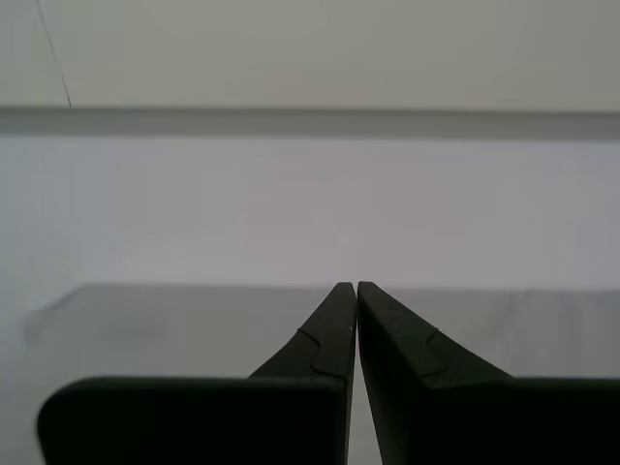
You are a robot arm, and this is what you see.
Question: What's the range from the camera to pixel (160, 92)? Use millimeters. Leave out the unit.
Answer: 427

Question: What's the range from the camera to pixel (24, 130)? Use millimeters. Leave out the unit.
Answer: 480

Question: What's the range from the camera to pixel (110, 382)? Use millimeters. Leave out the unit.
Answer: 34

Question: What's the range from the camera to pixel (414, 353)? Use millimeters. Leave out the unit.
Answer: 64

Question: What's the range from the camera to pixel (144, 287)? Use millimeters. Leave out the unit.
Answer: 605

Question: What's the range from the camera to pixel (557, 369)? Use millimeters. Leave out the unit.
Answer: 506

